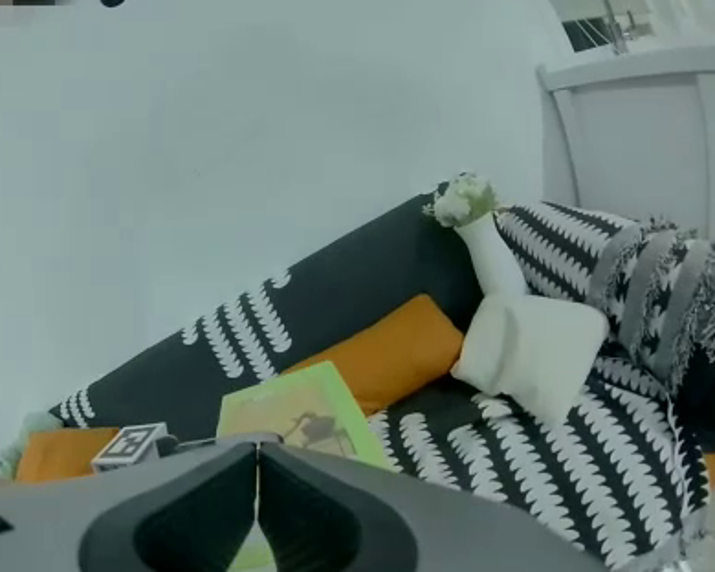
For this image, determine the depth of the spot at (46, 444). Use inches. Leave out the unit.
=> 13.5
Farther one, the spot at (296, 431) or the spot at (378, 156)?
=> spot at (378, 156)
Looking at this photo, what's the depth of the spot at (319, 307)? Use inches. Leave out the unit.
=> 23.8
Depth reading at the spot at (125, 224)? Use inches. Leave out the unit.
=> 19.1
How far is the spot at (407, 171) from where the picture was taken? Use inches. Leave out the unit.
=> 25.7
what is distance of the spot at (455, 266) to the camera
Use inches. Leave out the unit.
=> 25.1
